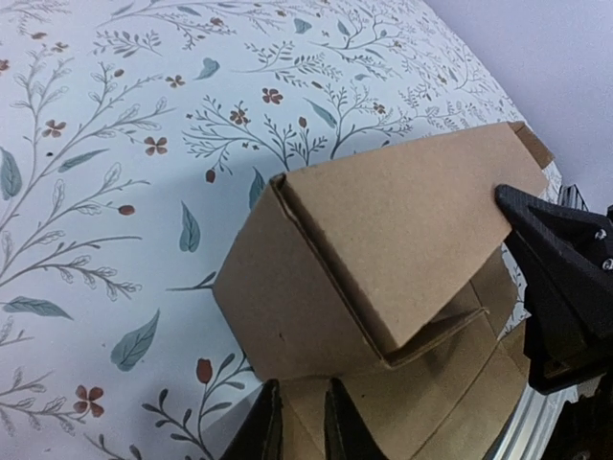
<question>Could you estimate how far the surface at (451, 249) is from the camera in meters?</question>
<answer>0.089 m</answer>
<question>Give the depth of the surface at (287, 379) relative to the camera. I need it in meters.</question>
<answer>0.116 m</answer>
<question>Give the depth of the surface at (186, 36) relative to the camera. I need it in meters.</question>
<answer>0.209 m</answer>
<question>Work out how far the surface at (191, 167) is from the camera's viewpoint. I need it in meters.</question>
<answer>0.170 m</answer>
